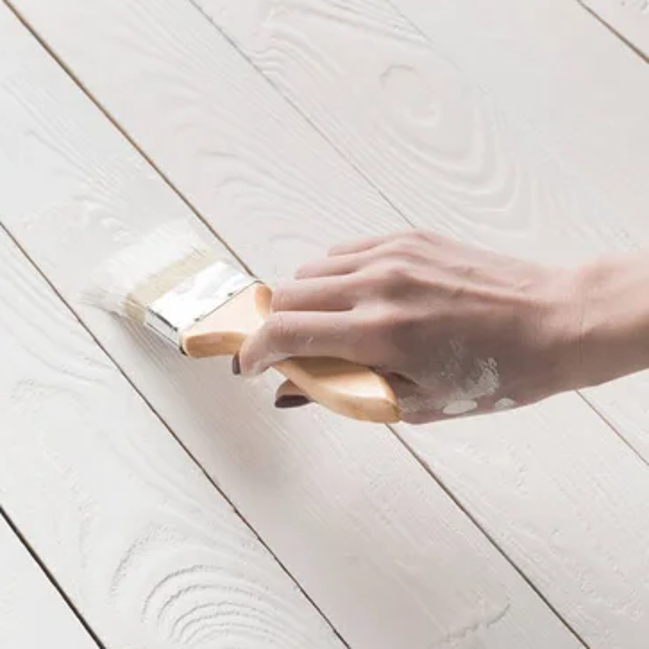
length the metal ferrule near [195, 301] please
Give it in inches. 2.0 in
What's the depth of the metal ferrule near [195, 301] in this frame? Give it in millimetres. 1000 mm
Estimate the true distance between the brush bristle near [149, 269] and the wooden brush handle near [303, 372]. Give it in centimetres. 13.2 cm
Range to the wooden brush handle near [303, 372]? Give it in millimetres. 937 mm
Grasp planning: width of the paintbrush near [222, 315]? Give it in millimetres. 46 mm
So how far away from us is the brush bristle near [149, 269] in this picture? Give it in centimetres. 103.5 cm
